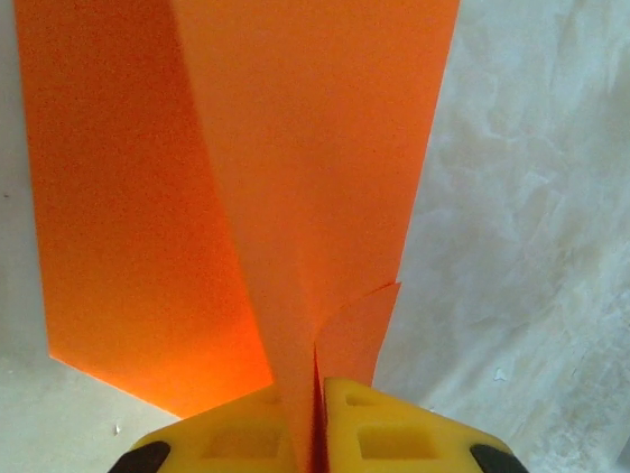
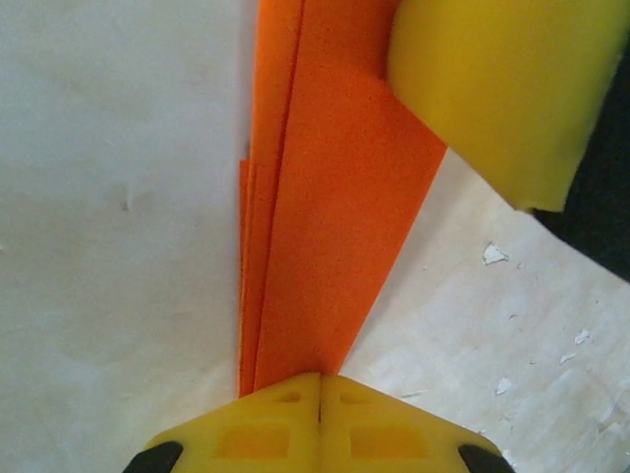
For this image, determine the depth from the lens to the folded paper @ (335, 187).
Along the camera's viewing axis, the folded paper @ (335, 187) is 7.9 cm out.
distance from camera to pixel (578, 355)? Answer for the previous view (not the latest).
Pixel (578, 355) has a depth from the camera of 29.2 cm.
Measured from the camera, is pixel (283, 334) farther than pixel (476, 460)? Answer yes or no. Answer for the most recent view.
yes
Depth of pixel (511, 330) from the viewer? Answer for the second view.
Pixel (511, 330) appears at a camera distance of 13.4 cm.
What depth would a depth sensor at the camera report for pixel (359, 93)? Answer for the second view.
From the lens, pixel (359, 93) is about 7.4 cm away.
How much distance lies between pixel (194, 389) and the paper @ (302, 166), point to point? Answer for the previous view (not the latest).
The Euclidean distance from pixel (194, 389) to the paper @ (302, 166) measures 6.1 cm.
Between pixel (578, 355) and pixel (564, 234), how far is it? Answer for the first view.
Pixel (564, 234) and pixel (578, 355) are 12.7 cm apart.
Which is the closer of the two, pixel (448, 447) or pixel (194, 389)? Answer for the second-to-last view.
Comparing how far pixel (448, 447) and pixel (194, 389) are from the camera, the nearer is pixel (448, 447).
